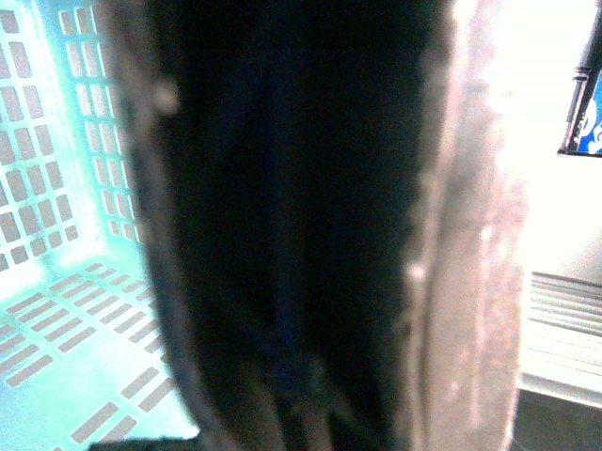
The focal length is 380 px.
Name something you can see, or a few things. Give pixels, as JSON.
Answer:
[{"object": "blurred dark mass", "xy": [302, 234]}]

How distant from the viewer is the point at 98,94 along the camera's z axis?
0.21 meters
